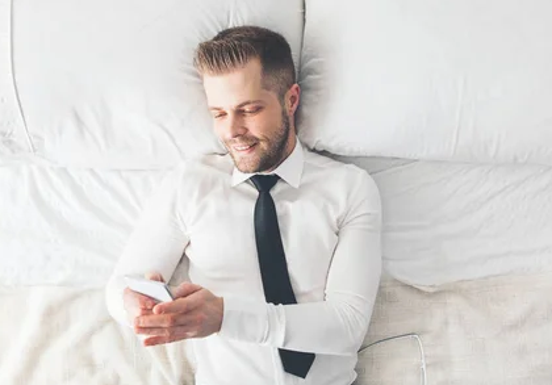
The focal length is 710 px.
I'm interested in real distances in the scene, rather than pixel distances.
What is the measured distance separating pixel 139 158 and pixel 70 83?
246mm

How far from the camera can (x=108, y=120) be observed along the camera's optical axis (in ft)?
5.80

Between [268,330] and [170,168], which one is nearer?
[268,330]

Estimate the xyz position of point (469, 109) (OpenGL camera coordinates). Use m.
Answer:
(0.47, 0.20, -1.75)

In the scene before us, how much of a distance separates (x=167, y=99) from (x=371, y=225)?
58 cm

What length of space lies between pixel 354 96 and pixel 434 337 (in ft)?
2.16

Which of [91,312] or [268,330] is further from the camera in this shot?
[91,312]

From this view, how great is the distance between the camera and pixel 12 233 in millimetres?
1870

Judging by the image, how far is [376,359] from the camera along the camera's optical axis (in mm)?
1842

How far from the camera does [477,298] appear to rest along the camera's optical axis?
1.87 m

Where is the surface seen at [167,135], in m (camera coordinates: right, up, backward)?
(-0.27, 0.14, -1.78)

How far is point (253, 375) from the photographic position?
5.50 ft

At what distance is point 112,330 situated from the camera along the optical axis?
71.8 inches

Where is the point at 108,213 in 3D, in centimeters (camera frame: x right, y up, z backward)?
(-44, -6, -187)

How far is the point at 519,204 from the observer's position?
1904 millimetres

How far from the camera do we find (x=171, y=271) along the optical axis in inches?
68.4

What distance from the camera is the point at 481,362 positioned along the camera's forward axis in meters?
1.84

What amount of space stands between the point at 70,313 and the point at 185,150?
0.52 metres

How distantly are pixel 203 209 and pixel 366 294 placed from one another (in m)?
0.44

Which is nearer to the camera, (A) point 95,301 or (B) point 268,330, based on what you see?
(B) point 268,330

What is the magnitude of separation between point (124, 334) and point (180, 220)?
0.35 metres
